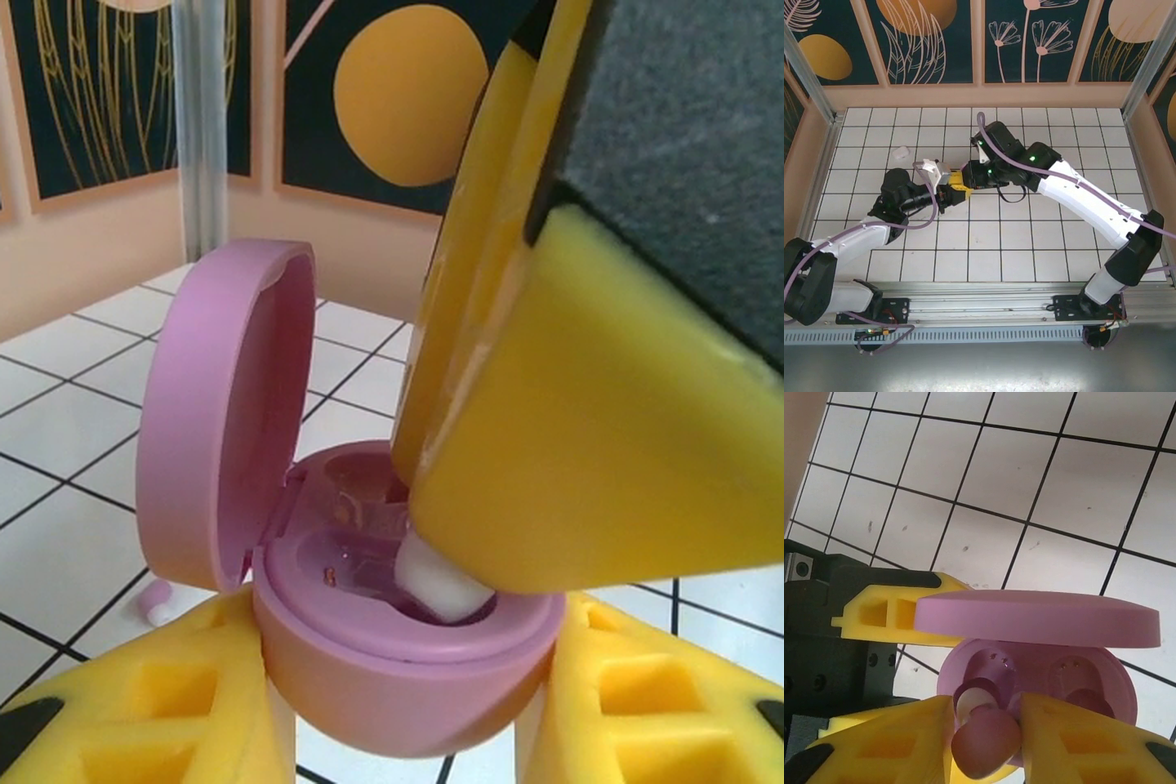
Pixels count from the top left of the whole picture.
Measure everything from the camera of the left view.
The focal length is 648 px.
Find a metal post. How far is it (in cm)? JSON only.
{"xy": [198, 131], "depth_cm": 76.9}
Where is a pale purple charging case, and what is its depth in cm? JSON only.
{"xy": [407, 655], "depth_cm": 6.5}
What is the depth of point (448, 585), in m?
0.072
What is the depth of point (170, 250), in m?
0.811
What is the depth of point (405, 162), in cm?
72.1
